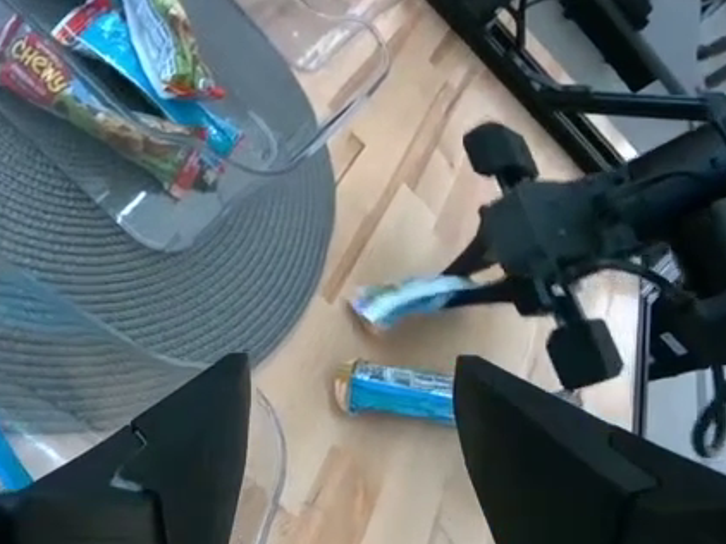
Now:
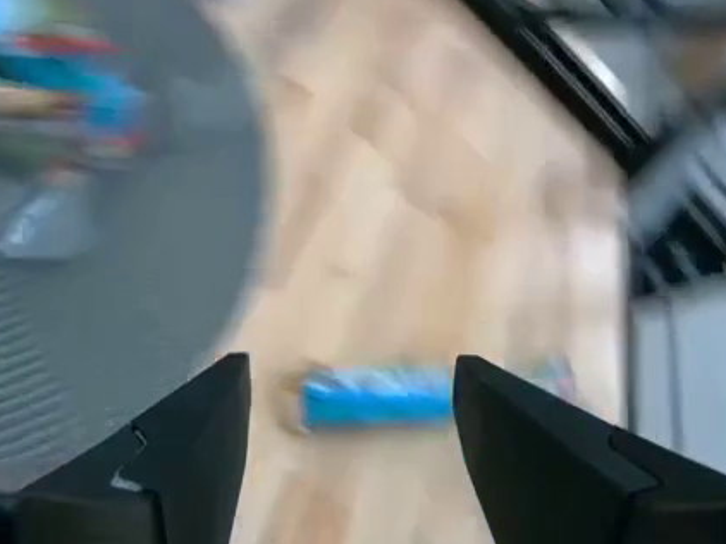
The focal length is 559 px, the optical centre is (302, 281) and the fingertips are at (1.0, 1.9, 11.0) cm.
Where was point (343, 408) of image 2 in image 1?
[382, 399]
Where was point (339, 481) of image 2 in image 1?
[375, 458]
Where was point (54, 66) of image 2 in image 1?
[183, 106]
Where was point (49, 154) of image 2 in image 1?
[170, 171]
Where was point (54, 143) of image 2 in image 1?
[174, 164]
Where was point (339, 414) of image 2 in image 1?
[379, 403]
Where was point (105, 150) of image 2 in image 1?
[211, 174]
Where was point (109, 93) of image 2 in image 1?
[217, 129]
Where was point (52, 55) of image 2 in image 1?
[182, 99]
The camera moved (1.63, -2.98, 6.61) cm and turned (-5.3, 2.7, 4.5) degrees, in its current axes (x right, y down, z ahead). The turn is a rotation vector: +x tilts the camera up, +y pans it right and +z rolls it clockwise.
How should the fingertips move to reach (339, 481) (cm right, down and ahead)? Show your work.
Same point in image 1: (375, 458)
Lens distortion: small
Without the rotation = (375, 458) rotated by (5.3, -2.7, -4.5) degrees = (358, 397)
Parallax in y = 397 - 481 = -84 px
Pixels from centre = 397 - 281 = 116 px
Depth = (focal length · move down - pixels from centre · move ahead) / parallax = (559 · (-2.98) - 116 · 6.61) / (-84) = (-1665.82 - 766.76) / (-84) = -2432.58 / (-84) = 29.0 cm
Right of the camera = (x - centre x) · depth / focal length = (339 - 302) · 29.0 / 559 = 1.9 cm
Down from the camera = (y - centre y) · depth / focal length = (481 - 281) · 29.0 / 559 = 10.4 cm
From the fingertips = (right, down, depth) - fingertips = (1.9, 10.4, 29.0) - (1.0, 1.9, 11.0) = (0.9, 8.5, 18.0) cm
Would closing now pinch that exact spot? no
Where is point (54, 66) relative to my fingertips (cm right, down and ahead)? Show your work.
Same point in image 1: (183, 106)
Lens distortion: small
Without the rotation = (183, 106) rotated by (5.3, -2.7, -4.5) degrees = (134, 56)
Parallax in x = 134 - 54 = 80 px
Pixels from centre = 134 - 302 = -168 px
Depth = (focal length · move right - pixels from centre · move ahead) / parallax = (559 · 1.63 - (-168) · 6.61) / 80 = (911.17 - (-1110.48)) / 80 = 2021.65 / 80 = 25.3 cm
Right of the camera ≈ -11.3 cm
Down from the camera ≈ -9.8 cm
From the fingertips = (right, down, depth) - fingertips = (-11.3, -9.8, 25.3) - (1.0, 1.9, 11.0) = (-12.3, -11.7, 14.3) cm
Would closing now pinch that exact spot? no
